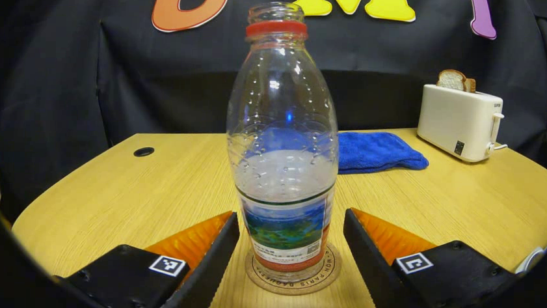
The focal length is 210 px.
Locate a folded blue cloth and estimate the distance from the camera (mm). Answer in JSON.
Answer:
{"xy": [377, 152], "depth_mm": 337}

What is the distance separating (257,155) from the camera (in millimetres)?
94

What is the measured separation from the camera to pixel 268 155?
0.09 m

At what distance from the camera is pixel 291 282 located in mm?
135

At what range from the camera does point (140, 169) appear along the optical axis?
0.34 metres

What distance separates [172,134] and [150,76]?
20.5 cm

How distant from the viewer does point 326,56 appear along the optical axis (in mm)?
404

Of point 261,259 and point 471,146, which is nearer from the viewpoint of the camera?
point 261,259

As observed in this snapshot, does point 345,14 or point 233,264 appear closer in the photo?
point 233,264

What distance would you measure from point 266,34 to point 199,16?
0.51m

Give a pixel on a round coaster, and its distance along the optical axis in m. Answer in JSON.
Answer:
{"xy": [293, 279], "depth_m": 0.135}

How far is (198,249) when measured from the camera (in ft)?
0.33

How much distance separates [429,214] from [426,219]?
0.036ft

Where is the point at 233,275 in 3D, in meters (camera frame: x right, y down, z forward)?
(-0.039, 0.127, 0.157)

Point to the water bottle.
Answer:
[281, 152]

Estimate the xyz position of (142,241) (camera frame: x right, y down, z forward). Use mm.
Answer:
(-151, 118, 183)

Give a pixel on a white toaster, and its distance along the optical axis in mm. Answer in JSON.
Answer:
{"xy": [460, 120], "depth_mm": 272}

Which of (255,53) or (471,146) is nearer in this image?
(255,53)

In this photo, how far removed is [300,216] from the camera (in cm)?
10.3

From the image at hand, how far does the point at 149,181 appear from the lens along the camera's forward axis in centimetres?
30.8

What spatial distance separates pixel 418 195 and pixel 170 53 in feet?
2.13

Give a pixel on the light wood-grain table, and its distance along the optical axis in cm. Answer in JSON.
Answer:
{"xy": [151, 197], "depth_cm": 26.6}
